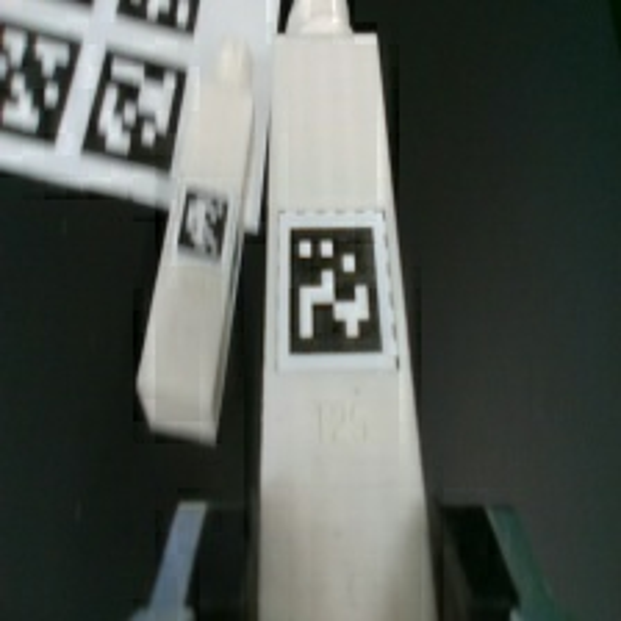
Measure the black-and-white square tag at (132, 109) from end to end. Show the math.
Real span ~ 4.6 cm
Opposite edges: (95, 100), (178, 121)
Apparent span = sqrt((178 - 95)**2 + (121 - 100)**2) = 86 px
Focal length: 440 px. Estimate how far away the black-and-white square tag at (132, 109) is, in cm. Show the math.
Depth = focal length * real span / apparent span = 440 * 4.6 / 86 = 23.5 cm
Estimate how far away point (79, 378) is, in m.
0.206
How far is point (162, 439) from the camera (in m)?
0.204
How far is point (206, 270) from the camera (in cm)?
19.7
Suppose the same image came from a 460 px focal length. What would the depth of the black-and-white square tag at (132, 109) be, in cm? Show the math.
Depth = focal length * real span / apparent span = 460 * 4.6 / 86 = 24.6 cm
